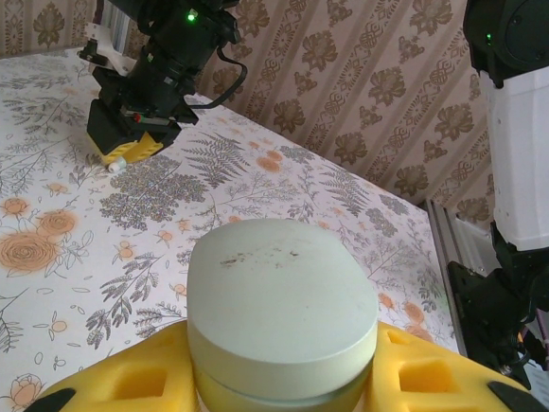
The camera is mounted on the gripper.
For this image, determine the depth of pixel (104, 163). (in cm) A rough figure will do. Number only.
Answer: 41
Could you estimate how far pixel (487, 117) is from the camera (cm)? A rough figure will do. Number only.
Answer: 37
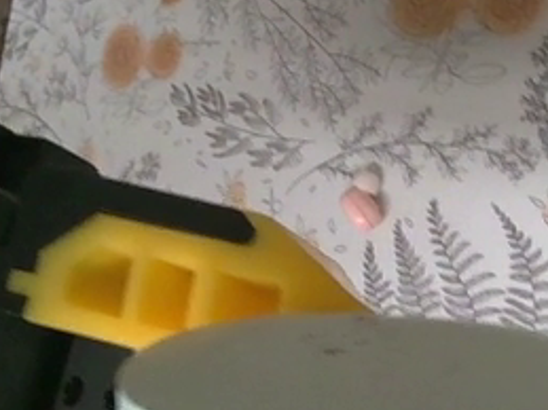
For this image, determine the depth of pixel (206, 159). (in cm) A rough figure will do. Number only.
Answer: 46
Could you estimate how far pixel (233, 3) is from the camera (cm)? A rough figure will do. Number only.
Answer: 45
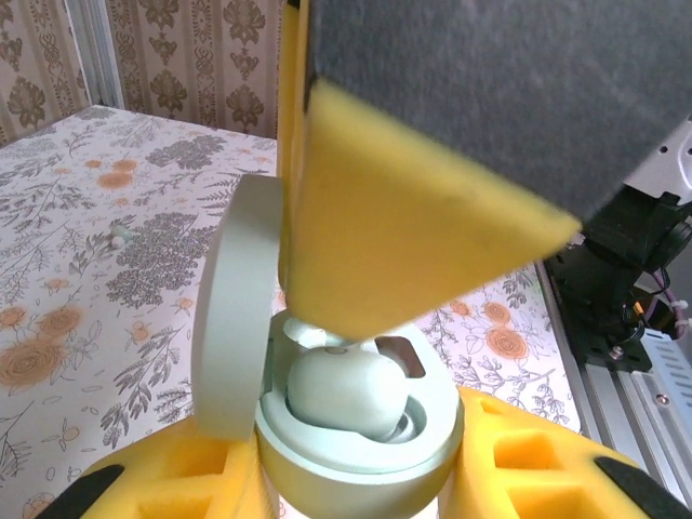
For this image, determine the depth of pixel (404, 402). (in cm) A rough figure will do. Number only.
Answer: 7
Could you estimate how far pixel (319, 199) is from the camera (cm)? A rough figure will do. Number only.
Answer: 5
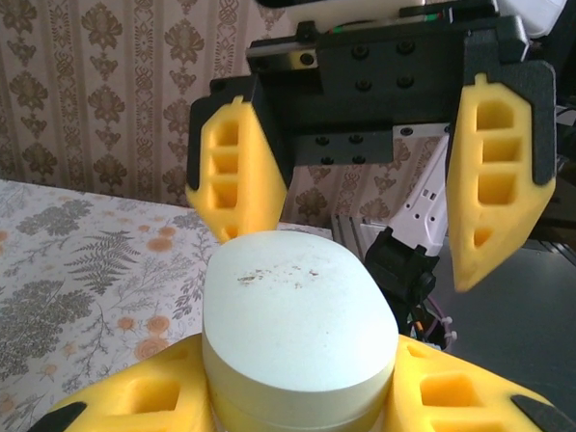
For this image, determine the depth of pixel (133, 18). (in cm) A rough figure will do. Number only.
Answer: 64
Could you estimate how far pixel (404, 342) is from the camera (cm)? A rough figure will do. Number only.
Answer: 8
